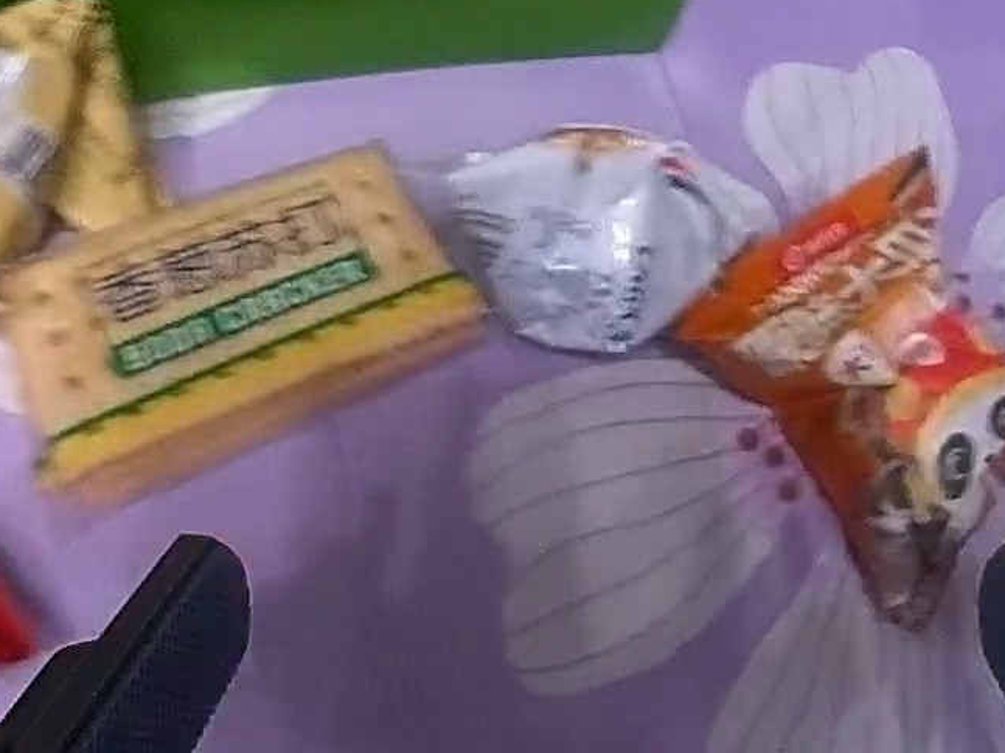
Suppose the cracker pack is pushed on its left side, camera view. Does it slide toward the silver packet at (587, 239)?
yes
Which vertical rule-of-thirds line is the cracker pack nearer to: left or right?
left
